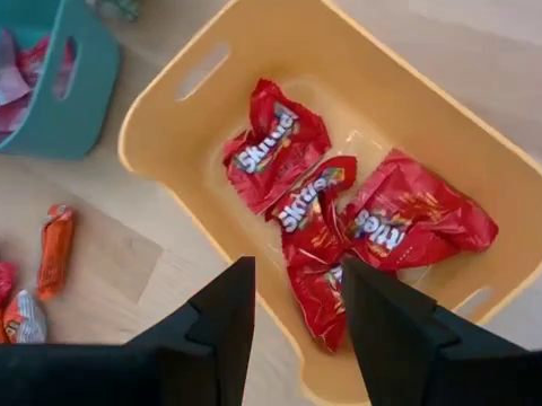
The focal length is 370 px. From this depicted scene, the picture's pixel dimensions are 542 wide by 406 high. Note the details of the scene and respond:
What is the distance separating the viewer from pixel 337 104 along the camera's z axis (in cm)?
25.2

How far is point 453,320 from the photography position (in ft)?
0.218

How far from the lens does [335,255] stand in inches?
8.88

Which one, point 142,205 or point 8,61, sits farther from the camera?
point 8,61

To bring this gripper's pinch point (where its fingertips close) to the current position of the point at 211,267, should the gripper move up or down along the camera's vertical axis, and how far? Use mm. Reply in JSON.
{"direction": "down", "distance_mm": 29}

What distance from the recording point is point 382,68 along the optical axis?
18.9 centimetres

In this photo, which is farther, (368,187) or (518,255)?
(368,187)

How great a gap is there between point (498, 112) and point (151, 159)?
0.733 ft

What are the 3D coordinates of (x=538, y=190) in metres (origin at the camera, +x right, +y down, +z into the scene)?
(0.115, -0.006, 0.156)

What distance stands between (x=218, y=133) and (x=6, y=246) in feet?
0.745

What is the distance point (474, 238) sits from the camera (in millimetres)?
200

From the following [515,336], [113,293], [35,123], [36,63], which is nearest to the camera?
[515,336]

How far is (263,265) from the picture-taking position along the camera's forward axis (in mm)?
248

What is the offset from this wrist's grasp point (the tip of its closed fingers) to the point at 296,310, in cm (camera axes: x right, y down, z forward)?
(0.8, 5.2, 12.9)

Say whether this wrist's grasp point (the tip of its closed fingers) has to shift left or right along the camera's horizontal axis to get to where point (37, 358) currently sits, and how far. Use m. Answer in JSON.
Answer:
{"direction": "left", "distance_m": 0.031}

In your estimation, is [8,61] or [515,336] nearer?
[515,336]

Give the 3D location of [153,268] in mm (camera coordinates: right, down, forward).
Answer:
(-92, 51, 280)

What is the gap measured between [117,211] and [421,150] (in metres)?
0.233

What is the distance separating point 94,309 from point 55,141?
13.5 centimetres

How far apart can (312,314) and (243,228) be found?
0.076 metres

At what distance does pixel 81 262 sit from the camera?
298 mm

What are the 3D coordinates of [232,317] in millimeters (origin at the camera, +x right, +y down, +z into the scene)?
(-7, 21, 68)

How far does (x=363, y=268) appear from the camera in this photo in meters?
0.095

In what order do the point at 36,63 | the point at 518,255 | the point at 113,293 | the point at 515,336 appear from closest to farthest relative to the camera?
the point at 518,255 → the point at 515,336 → the point at 113,293 → the point at 36,63

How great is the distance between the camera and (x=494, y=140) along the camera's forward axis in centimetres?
15.9

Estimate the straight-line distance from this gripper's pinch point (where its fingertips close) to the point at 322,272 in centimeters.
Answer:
12.6

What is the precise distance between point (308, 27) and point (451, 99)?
98mm
